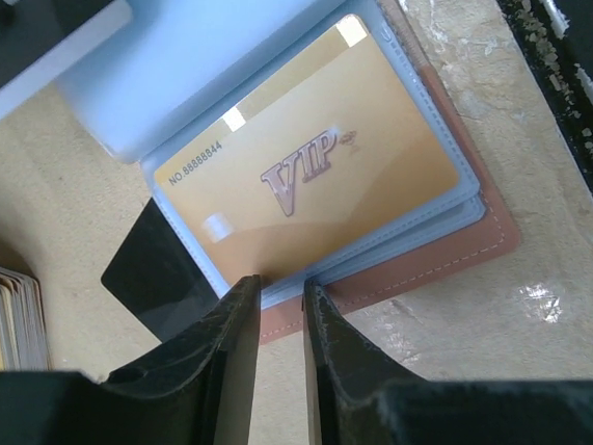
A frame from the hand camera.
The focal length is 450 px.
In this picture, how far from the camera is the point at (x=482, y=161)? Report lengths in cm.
It's roughly 12.6 centimeters from the lens.
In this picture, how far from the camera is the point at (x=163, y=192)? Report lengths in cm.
It's roughly 15.2 centimeters from the lens.
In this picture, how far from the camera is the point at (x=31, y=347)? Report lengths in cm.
It's roughly 21.9 centimeters from the lens.
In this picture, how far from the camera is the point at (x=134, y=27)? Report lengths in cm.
It's roughly 12.1 centimeters from the lens.
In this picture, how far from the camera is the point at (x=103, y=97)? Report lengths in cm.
It's roughly 12.9 centimeters from the lens.
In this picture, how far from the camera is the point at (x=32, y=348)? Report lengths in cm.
It's roughly 22.0 centimeters from the lens.
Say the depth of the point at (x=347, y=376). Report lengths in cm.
The camera is 7.2 centimeters from the point at (x=347, y=376).
